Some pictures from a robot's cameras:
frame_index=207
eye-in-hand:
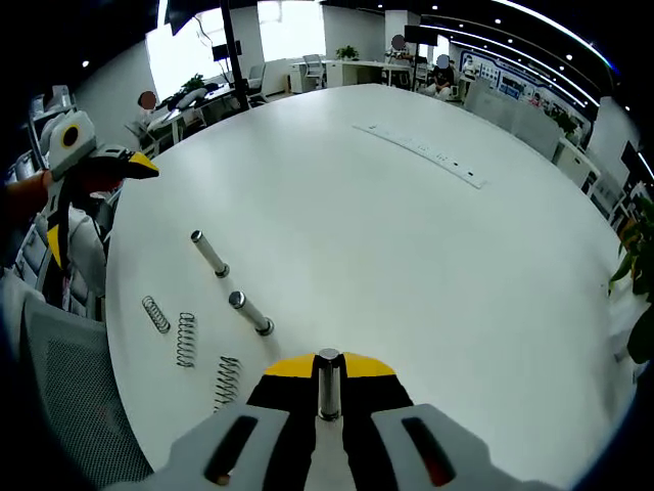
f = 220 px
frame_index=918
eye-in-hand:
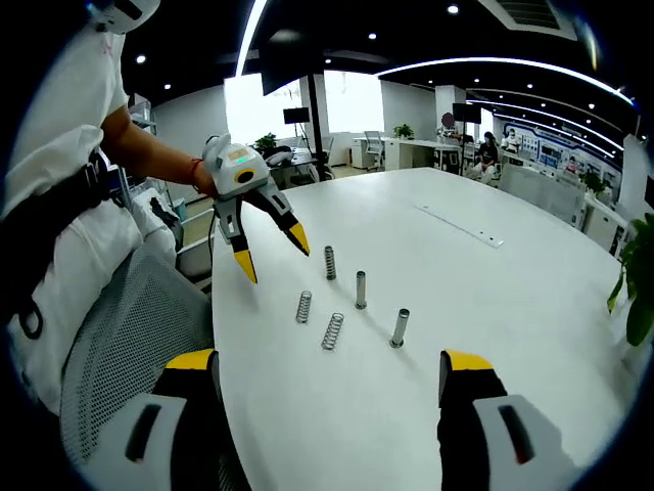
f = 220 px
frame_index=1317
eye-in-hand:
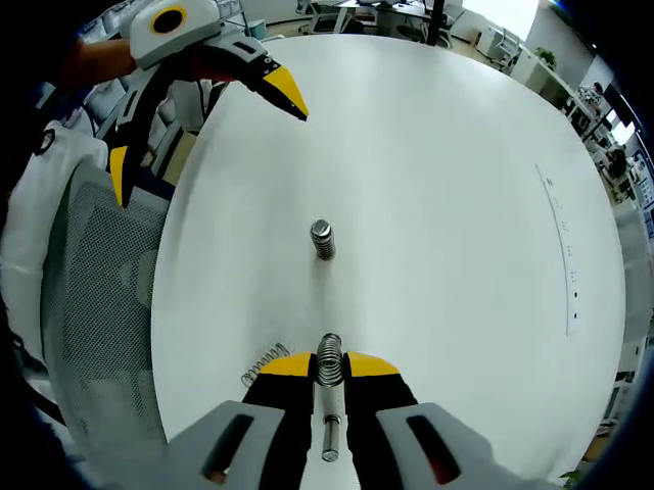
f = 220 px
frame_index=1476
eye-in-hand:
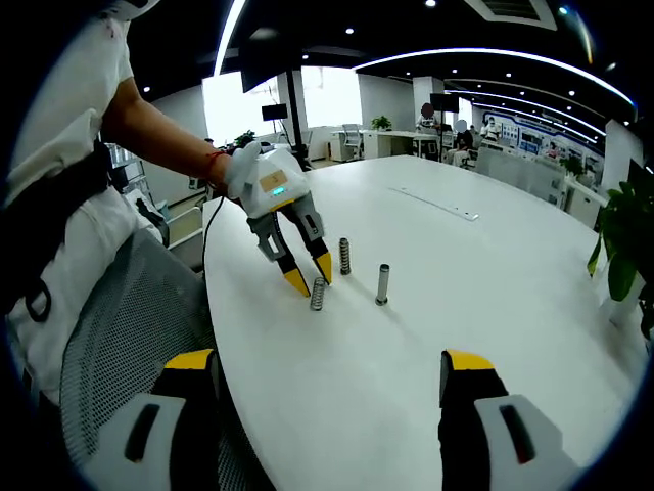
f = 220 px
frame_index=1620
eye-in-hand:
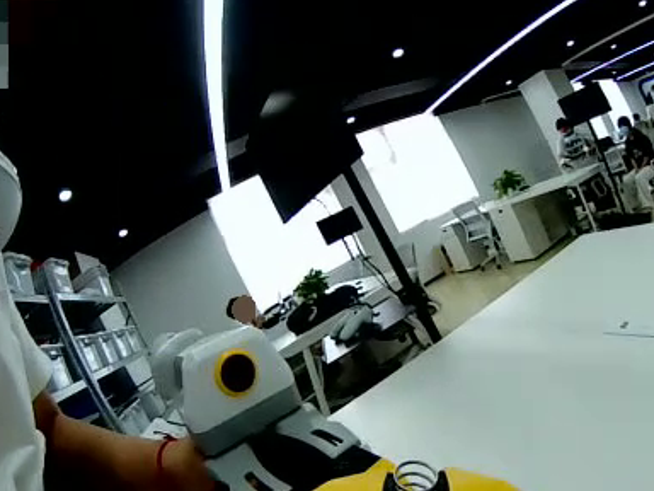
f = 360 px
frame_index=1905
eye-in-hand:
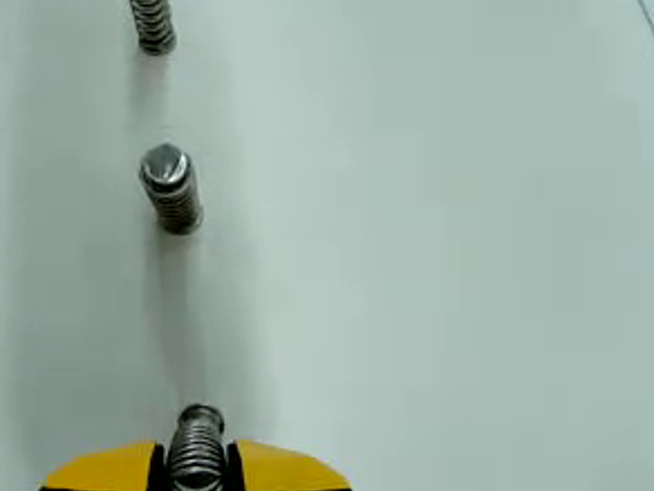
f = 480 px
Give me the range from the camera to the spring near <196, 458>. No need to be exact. 0.11 m
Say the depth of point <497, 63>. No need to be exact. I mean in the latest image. 0.23 m
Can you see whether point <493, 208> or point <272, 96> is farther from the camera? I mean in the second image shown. point <272, 96>
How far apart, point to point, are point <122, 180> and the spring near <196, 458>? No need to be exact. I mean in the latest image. 0.11 m
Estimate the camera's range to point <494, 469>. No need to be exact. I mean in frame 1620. 0.34 m
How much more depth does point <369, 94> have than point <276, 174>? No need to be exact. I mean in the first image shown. 0.33 m
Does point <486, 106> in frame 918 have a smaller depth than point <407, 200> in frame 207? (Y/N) N
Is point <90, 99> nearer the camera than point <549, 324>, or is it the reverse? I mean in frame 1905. point <90, 99>
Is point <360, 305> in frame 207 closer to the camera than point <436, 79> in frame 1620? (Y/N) Y
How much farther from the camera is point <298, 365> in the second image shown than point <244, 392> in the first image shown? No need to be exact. 0.09 m
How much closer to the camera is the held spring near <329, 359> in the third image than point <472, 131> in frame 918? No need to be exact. 4.17 m
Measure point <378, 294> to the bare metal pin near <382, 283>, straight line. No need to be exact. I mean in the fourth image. 0.02 m
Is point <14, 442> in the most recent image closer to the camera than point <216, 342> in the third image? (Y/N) Y
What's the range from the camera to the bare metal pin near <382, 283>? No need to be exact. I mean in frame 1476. 0.26 m
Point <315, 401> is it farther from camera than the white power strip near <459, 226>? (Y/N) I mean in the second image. N
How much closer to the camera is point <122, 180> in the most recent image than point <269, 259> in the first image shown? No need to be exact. 0.04 m
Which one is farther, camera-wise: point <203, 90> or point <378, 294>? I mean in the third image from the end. point <203, 90>
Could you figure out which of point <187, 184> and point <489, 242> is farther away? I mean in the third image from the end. point <187, 184>
